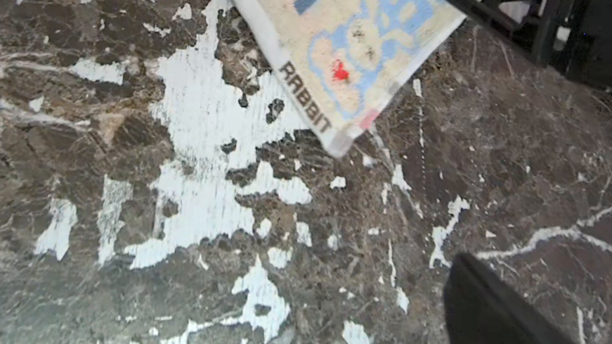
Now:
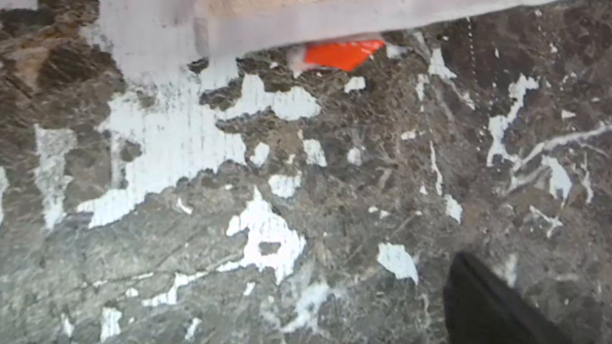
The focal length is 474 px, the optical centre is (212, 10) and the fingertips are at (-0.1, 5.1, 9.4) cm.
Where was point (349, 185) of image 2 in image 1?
[327, 266]
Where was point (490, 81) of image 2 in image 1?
[435, 197]
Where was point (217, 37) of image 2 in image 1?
[244, 128]
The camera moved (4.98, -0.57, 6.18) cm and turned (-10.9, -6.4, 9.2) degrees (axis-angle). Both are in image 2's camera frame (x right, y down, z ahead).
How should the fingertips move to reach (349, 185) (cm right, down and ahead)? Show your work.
In image 1: (327, 266)
Lens distortion: small
Corrected for the turn = (327, 266) rotated by (10.9, 6.4, -9.2) degrees = (405, 142)
Shift in x = 405 − 349 = 56 px
Pixels from centre = 405 − 212 = 193 px
Depth = (focal length × move right − pixels from centre × move ahead) ÷ shift = (474 × 4.98 − 193 × 6.18) ÷ 56 = (2360.52 − 1192.74) ÷ 56 = 1167.78 ÷ 56 = 20.9 cm
Right of the camera ≈ 6.1 cm
Down from the camera ≈ 7.2 cm
Offset = (right, down, depth) − fingertips = (6.1, 7.2, 20.9) − (-0.1, 5.1, 9.4) = (6.2, 2.1, 11.5) cm
Would the fingertips close on that exact spot? no
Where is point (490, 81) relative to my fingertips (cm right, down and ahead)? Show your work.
In image 1: (435, 197)
Lens distortion: small
Corrected for the turn = (435, 197) rotated by (10.9, 6.4, -9.2) degrees = (511, 66)
Shift in x = 511 − 490 = 21 px
Pixels from centre = 511 − 212 = 299 px
Depth = (focal length × move right − pixels from centre × move ahead) ÷ shift = (474 × 4.98 − 299 × 6.18) ÷ 21 = (2360.52 − 1847.82) ÷ 21 = 512.7 ÷ 21 = 24.4 cm
Right of the camera = (x − centre x) × depth ÷ focal length = (490 − 212) × 24.4 ÷ 474 = 14.3 cm
Down from the camera = (y − centre y) × depth ÷ focal length = (81 − 10) × 24.4 ÷ 474 = 3.7 cm
Offset = (right, down, depth) − fingertips = (14.3, 3.7, 24.4) − (-0.1, 5.1, 9.4) = (14.4, -1.4, 15.0) cm
Would the fingertips close on that exact spot? no
